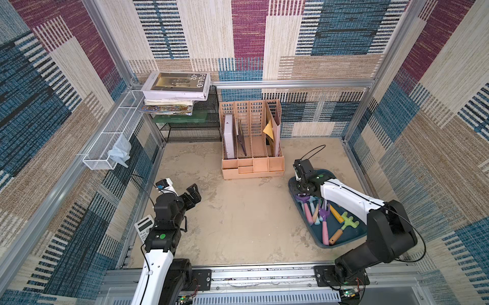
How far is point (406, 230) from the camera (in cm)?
45.9
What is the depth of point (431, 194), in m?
0.700
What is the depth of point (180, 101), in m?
0.836
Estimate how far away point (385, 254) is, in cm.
45.1
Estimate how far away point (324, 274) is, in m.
0.757
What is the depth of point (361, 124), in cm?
112.6
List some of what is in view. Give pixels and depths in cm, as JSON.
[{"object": "yellow paper folder", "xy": [268, 131], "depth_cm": 91.2}, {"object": "stack of magazines", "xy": [164, 107], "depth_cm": 83.8}, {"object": "white folio book", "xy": [159, 85], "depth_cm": 84.9}, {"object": "crumpled plastic bag", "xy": [120, 153], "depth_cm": 67.3}, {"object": "green folder on shelf", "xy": [197, 116], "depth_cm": 103.2}, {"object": "white grey book", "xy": [229, 132], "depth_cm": 97.0}]
